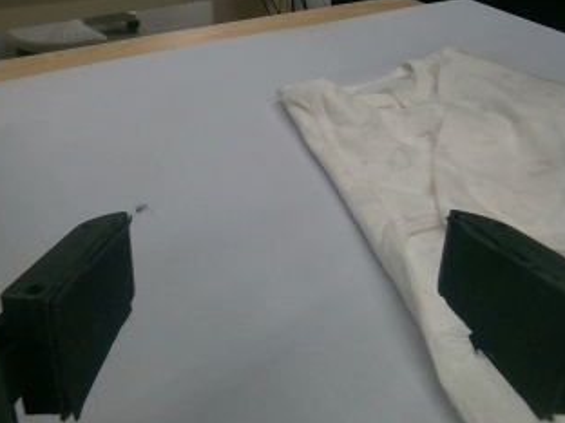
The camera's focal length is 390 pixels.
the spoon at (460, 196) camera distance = No spoon in this image.
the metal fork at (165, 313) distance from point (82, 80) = Not found.
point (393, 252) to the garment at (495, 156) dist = 11.5 cm.
